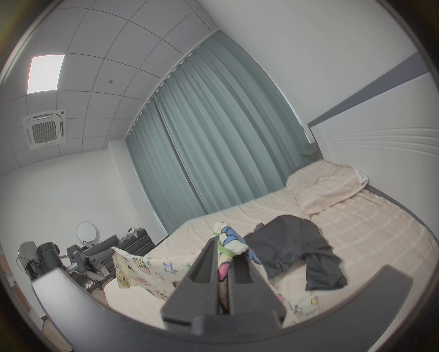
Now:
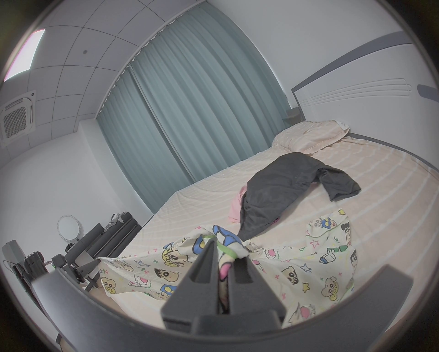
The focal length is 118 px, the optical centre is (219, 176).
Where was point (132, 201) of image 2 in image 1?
[149, 220]
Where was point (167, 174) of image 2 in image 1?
[183, 200]
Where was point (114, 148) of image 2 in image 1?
[139, 169]
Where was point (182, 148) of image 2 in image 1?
[198, 178]
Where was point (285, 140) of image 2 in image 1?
[295, 187]
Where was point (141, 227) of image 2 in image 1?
[154, 245]
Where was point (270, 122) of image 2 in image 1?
[286, 157]
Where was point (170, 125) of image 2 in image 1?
[188, 156]
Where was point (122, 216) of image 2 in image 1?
[138, 231]
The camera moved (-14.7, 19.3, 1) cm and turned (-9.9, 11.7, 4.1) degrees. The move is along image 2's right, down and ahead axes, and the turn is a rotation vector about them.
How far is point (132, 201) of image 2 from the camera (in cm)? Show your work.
Match in image 1: (149, 220)
Lens distortion: too large to triangulate
Estimated depth ≈ 223.5 cm
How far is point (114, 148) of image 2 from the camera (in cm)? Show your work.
Match in image 1: (139, 169)
Lens distortion: too large to triangulate
Estimated depth ≈ 204.8 cm
